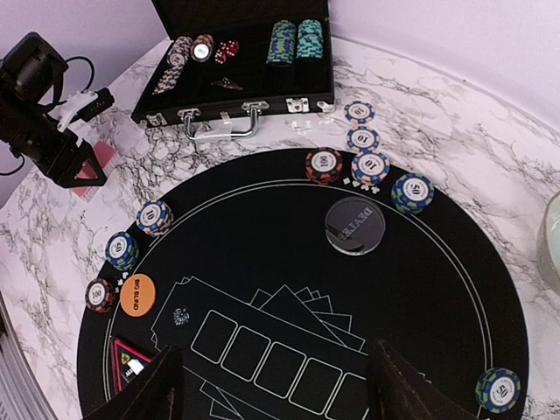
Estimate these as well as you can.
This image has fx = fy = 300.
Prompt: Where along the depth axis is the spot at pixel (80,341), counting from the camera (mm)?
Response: Around 289 mm

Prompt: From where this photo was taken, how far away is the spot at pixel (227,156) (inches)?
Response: Around 14.7 in

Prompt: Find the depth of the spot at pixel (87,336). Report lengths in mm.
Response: Around 291 mm

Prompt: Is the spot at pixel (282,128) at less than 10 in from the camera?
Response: No

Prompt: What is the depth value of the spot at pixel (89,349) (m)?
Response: Around 0.282 m

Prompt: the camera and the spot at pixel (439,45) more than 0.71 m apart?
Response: No

